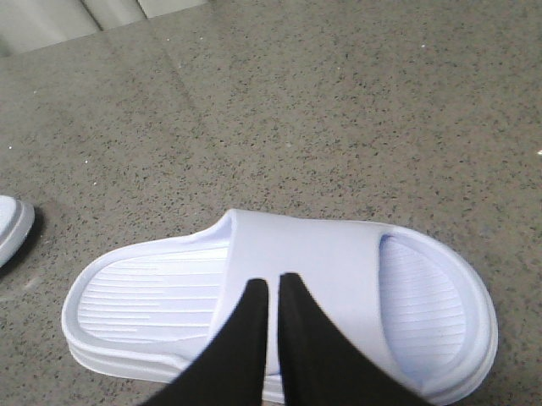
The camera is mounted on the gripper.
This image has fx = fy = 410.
Query: How far must the end effector move forward until its tips are level with the slipper seen at (144, 309)?
Result: I'd say 4.3 inches.
Query: Say whether the arm needs to shift left or right to align with the slipper seen at (144, 309).
Result: Looks like left.
Query: Based on the wrist camera, what up or down move of the end effector aligns it with the slipper seen at (144, 309)?
Result: Around 3.1 inches down, I think.
